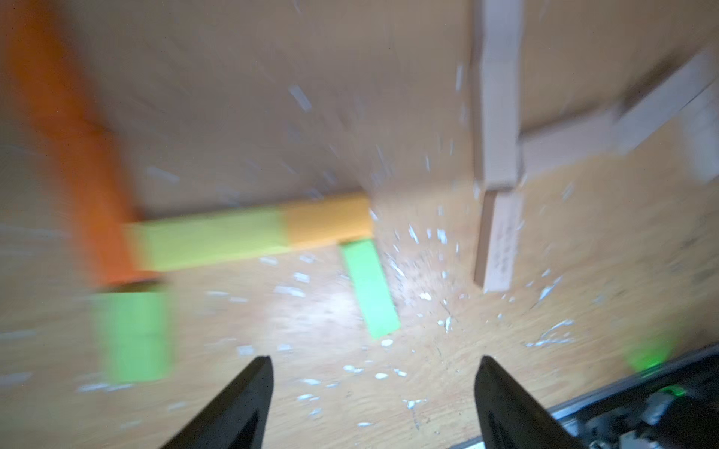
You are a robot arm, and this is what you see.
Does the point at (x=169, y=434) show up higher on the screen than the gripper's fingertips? No.
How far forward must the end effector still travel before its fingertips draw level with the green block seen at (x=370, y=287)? 9.2cm or so.
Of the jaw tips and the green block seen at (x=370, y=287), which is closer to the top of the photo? The green block seen at (x=370, y=287) is nearer the top of the photo than the jaw tips.
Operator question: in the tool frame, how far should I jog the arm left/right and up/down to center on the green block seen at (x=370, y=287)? Move the gripper 0.2cm to the right and 3.9cm down.
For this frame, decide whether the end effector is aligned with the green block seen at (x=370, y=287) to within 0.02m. no
